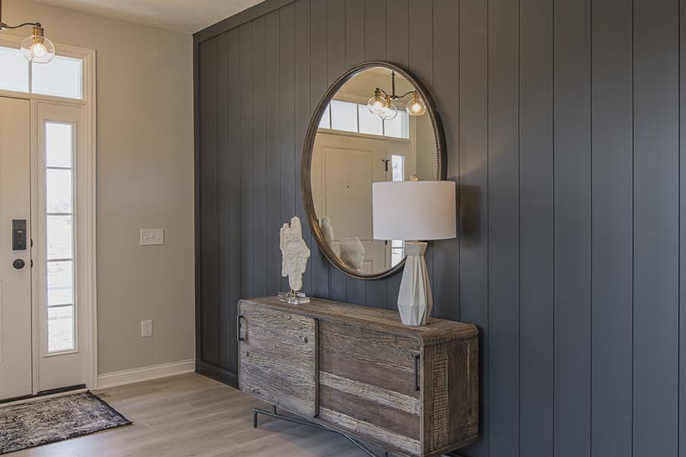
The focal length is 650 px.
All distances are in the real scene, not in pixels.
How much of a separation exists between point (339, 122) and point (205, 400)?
2.01m

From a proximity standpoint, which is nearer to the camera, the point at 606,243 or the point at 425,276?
the point at 606,243

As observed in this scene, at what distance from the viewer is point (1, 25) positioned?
432 centimetres

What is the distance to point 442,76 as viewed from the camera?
303cm

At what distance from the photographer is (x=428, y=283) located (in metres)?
2.87

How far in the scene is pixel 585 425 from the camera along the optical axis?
235 centimetres

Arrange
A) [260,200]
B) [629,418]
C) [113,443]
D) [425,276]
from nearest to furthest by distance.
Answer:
1. [629,418]
2. [425,276]
3. [113,443]
4. [260,200]

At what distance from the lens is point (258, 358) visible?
11.9 feet

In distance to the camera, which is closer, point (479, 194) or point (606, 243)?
point (606, 243)

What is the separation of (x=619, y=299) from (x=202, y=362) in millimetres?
3543

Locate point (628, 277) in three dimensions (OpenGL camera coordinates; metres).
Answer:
(1.04, -0.18, -2.22)

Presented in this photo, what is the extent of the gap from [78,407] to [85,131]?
5.96ft

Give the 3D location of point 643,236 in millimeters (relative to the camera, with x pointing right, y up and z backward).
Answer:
(1071, -29, -2172)

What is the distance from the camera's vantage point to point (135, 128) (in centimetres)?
492

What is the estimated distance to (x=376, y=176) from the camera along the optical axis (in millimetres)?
3412

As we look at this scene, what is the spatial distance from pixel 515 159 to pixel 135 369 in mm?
3379

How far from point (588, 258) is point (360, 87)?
5.48 feet

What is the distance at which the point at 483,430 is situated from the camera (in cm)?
278

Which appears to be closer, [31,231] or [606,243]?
[606,243]

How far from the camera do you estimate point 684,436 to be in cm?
203

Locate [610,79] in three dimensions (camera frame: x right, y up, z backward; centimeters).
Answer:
(99, 55, -230)

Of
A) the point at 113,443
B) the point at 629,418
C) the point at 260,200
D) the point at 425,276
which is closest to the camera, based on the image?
the point at 629,418

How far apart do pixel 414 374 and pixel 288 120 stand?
2065mm
